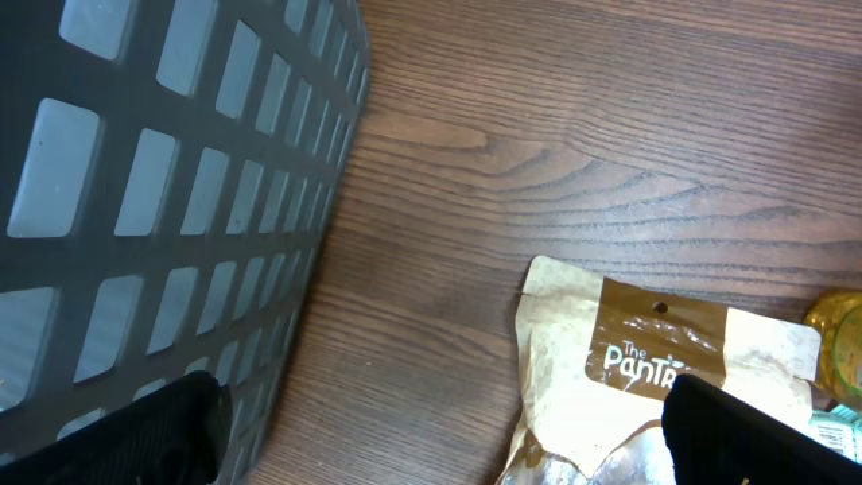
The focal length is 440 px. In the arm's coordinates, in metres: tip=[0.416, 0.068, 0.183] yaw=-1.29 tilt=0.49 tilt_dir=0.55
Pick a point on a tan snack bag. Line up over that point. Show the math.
Tan snack bag: at (612, 336)
Where the gripper would land: (471, 302)
Gap right in the picture ≈ 0.078 m
Gap up in the picture ≈ -0.013 m
Picture right, in the arm's axes = (cos(yaw), sin(yaw)) = (cos(-1.29), sin(-1.29)) = (0.277, -0.961)
Picture up, in the arm's axes = (-sin(yaw), cos(yaw)) = (0.961, 0.277)
Move = gap right × picture right + gap up × picture up = 0.078 × (0.277, -0.961) + (-0.013) × (0.961, 0.277) = (0.009, -0.079) m
Target = tip + move = (0.416, 0.068) + (0.009, -0.079) = (0.425, -0.011) m
Length of the move = √(0.009² + (-0.079)²) = 0.080 m
Lined up to begin with (within 0.02 m)? 0.080 ≥ 0.02, so no
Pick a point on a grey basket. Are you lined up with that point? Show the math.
Grey basket: at (183, 101)
Where the gripper would land: (471, 302)
Gap right in the picture ≈ -0.066 m
Gap up in the picture ≈ 0.070 m
Picture right, in the arm's axes = (cos(yaw), sin(yaw)) = (cos(-1.29), sin(-1.29)) = (0.277, -0.961)
Picture up, in the arm's axes = (-sin(yaw), cos(yaw)) = (0.961, 0.277)
Move = gap right × picture right + gap up × picture up = -0.066 × (0.277, -0.961) + 0.070 × (0.961, 0.277) = (0.049, 0.083) m
Target = tip + move = (0.416, 0.068) + (0.049, 0.083) = (0.465, 0.151) m
Length of the move = √(0.049² + 0.083²) = 0.096 m
Lined up (within 0.02 m)? 0.096 ≥ 0.02, so no
